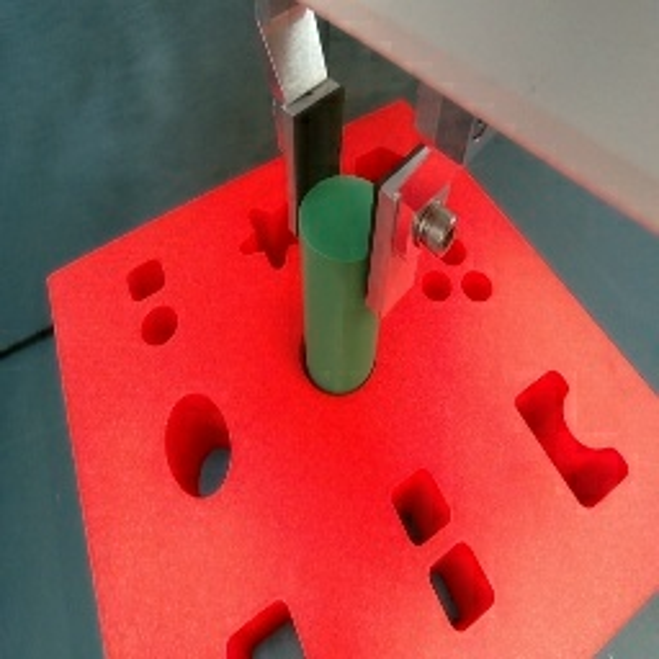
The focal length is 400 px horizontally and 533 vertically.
Camera-to-pixel (575, 42) range? No need to be exact. Spell it out. Answer: Sixty-one millimetres
how far apart pixel (269, 423) and pixel (117, 446)
No need to be exact. Spell it out. Answer: Sixty-five millimetres
Need depth of pixel (117, 446) from the camera. No need to be exact. Spell it out. Answer: One hundred seventy-two millimetres
depth of pixel (269, 235)
No need to be exact. Spell it out. Answer: Two hundred thirty-eight millimetres
Say how far pixel (45, 510) is from pixel (24, 433). No need to be exact. Spell it out. Answer: Forty-one millimetres
